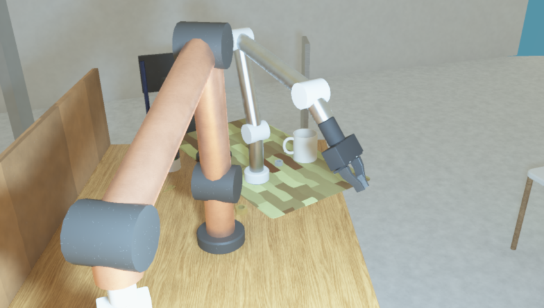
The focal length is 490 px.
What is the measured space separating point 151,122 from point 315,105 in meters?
0.428

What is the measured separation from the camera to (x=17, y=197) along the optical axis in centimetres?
112.8

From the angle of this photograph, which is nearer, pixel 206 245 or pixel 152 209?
pixel 152 209

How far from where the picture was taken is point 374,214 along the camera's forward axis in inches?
114.63

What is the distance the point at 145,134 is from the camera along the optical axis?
0.794m

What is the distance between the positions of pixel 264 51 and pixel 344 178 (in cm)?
41.7

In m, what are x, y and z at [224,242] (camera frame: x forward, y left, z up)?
(1.218, 0.117, -0.220)

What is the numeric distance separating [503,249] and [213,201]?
1.992m

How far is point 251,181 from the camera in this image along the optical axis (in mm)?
1543

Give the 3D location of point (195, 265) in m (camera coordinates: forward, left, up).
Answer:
(1.194, 0.186, -0.270)

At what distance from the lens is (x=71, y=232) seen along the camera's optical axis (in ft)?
2.174

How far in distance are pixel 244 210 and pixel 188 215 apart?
0.523 feet

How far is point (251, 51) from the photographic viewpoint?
52.72 inches

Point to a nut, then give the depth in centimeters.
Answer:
[241,209], 138.9 centimeters

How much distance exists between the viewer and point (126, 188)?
714 mm

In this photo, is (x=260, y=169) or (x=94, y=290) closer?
(x=94, y=290)

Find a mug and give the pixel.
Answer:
[303,145]

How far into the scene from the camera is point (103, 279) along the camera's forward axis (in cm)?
69.2

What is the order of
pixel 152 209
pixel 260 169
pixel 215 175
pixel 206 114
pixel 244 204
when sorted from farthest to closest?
pixel 260 169 > pixel 244 204 > pixel 215 175 > pixel 206 114 > pixel 152 209
